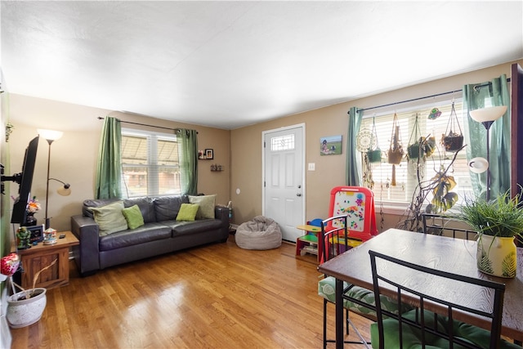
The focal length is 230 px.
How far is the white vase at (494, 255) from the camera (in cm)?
103.6
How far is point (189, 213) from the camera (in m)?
3.910
